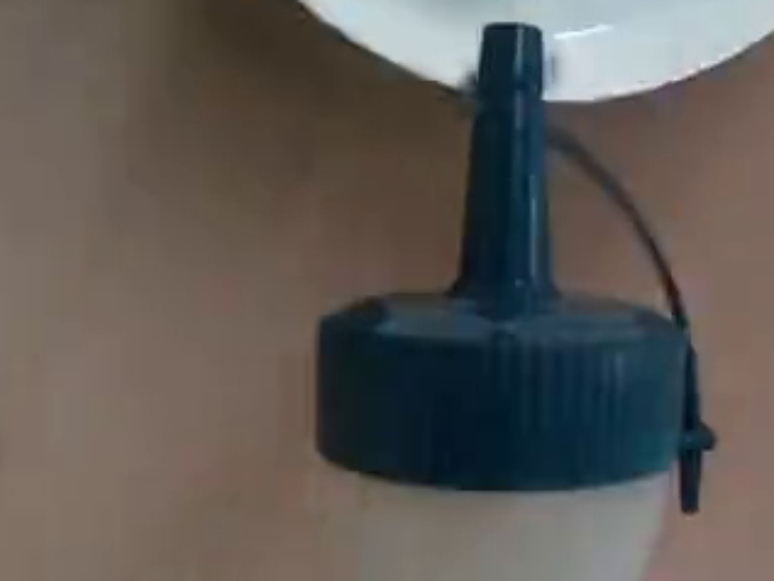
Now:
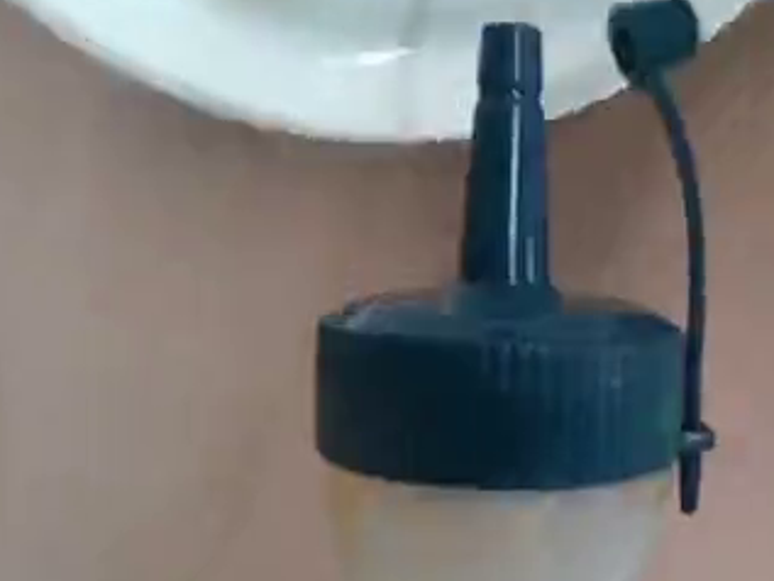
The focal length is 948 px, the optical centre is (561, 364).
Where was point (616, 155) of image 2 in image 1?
[664, 155]
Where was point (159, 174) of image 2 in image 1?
[263, 130]
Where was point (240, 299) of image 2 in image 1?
[308, 271]
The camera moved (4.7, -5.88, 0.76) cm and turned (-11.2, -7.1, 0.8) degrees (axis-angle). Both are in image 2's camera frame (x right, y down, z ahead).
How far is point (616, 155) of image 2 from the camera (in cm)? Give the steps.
In image 1: (664, 155)
Lens distortion: small
Corrected for the turn = (664, 155) rotated by (11.2, 7.1, -0.8) degrees = (792, -61)
Parallax in y = -61 - 155 = -216 px
Pixels from centre = -61 - 364 = -425 px
Depth = (focal length × move down - pixels from centre × move ahead) / parallax = (948 × (-5.88) - (-425) × 0.76) / (-216) = (-5574.24 - (-323)) / (-216) = -5251.24 / (-216) = 24.3 cm
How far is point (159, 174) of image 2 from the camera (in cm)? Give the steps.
In image 1: (263, 130)
Lens distortion: small
Corrected for the turn = (263, 130) rotated by (11.2, 7.1, -0.8) degrees = (368, -65)
Parallax in y = -65 - 174 = -239 px
Pixels from centre = -65 - 364 = -429 px
Depth = (focal length × move down - pixels from centre × move ahead) / parallax = (948 × (-5.88) - (-429) × 0.76) / (-239) = (-5574.24 - (-326.04)) / (-239) = -5248.2 / (-239) = 22.0 cm
